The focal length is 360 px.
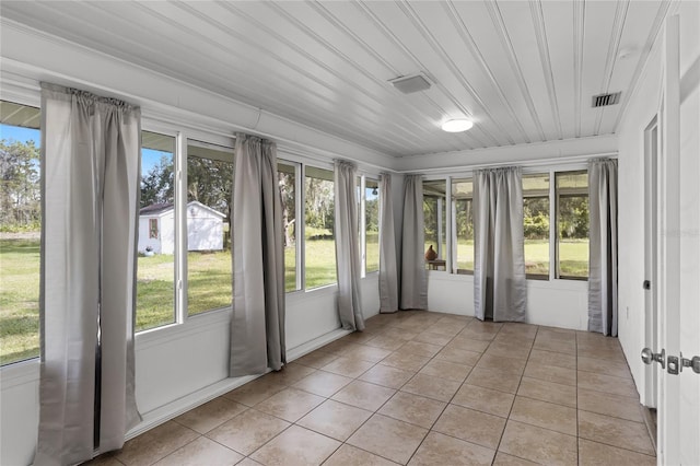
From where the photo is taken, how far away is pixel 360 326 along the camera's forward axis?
4.81 m

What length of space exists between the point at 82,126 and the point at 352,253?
10.4ft

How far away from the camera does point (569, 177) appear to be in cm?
501

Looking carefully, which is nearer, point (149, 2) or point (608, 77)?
point (149, 2)

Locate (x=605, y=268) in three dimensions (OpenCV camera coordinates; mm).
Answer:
(3212, 447, 4574)

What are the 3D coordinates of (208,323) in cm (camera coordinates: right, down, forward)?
(-122, 78, 312)

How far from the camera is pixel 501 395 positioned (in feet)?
9.92

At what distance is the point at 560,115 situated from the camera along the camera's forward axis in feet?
12.5

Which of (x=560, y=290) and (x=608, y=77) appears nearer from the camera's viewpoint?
(x=608, y=77)

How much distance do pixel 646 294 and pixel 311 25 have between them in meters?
3.03

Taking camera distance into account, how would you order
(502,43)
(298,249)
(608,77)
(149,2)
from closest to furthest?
1. (149,2)
2. (502,43)
3. (608,77)
4. (298,249)

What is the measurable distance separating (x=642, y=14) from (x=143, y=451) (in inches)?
152

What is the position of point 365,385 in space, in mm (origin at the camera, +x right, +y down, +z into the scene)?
(141, 1357, 3234)

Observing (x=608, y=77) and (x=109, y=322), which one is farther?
(x=608, y=77)

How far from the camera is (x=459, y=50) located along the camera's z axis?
2.34 meters

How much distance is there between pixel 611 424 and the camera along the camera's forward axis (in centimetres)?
254

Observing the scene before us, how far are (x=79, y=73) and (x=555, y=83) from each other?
3.37 meters

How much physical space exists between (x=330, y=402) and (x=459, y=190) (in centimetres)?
395

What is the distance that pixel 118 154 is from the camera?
240cm

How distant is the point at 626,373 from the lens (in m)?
3.39

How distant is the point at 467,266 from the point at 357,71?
398 centimetres

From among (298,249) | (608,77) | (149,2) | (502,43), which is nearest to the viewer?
(149,2)

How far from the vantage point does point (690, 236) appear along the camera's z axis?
1.46 meters
